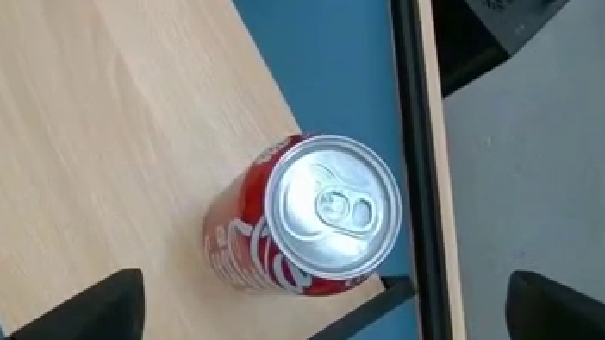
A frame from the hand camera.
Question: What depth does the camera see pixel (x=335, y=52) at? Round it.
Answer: 0.51 m

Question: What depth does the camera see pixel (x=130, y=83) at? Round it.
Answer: 0.32 m

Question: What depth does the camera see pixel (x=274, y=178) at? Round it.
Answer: 0.20 m

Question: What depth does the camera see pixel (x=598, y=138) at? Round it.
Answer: 1.64 m

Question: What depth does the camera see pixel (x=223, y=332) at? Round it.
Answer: 0.30 m

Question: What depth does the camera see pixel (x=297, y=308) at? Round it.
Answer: 0.32 m

